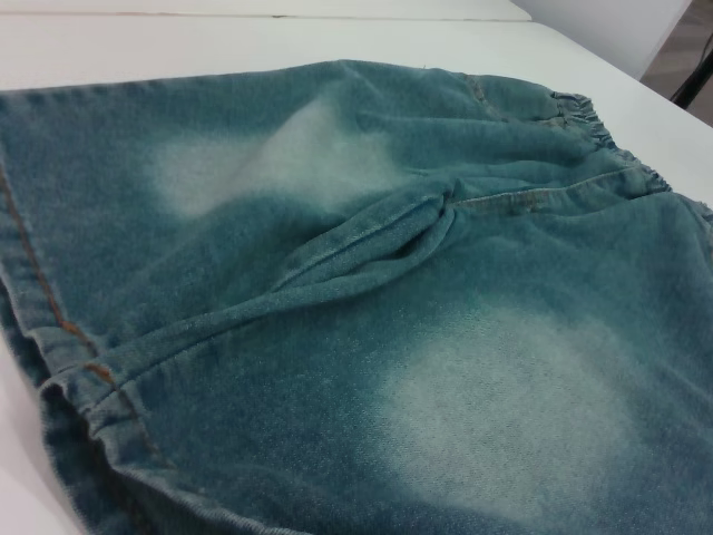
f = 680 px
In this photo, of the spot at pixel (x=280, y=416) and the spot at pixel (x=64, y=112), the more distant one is the spot at pixel (x=64, y=112).
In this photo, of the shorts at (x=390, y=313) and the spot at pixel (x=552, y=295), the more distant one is the spot at pixel (x=552, y=295).
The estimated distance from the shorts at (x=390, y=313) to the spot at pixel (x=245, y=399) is 92 millimeters.
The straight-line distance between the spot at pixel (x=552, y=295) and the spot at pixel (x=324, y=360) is 156 millimeters.
